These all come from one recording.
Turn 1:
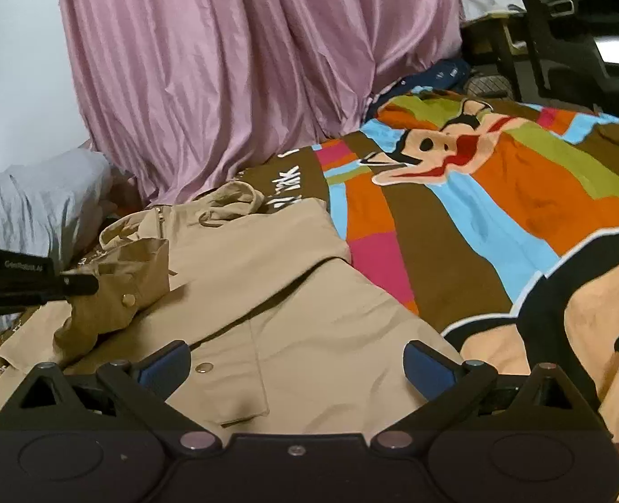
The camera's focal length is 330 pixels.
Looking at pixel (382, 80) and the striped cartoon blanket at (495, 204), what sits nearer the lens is the striped cartoon blanket at (495, 204).
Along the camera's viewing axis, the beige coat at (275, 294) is 32.6 centimeters out.
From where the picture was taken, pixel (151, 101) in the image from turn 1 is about 106.6 centimeters away.
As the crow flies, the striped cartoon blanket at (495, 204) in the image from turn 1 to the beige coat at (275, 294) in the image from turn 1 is 26.9 centimeters.
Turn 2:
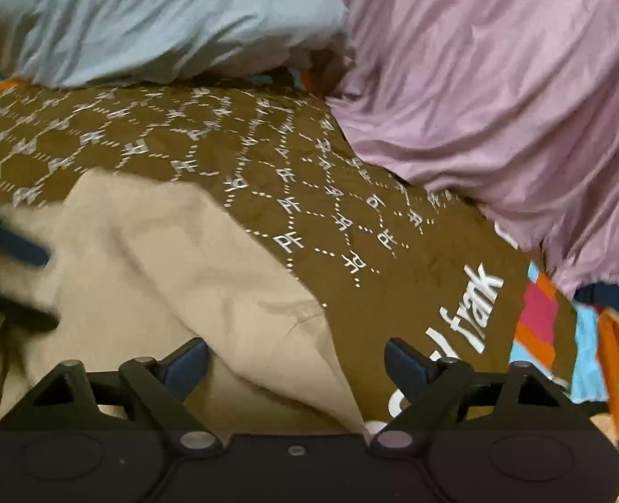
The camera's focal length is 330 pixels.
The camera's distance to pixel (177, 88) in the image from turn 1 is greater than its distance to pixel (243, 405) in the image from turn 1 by 75.2 centimeters.
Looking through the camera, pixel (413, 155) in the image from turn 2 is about 63.4 centimeters away.
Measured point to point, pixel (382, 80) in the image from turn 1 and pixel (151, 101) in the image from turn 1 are 88.2 centimeters apart.
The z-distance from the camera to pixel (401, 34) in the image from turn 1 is 112.1 centimeters.
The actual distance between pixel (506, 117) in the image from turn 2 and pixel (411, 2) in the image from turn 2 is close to 43.5 centimeters.
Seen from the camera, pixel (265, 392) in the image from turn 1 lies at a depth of 20.8 centimeters.
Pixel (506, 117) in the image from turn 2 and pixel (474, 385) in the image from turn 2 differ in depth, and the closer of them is pixel (474, 385) in the image from turn 2.
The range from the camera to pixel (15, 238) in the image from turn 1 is 64.2 centimeters.
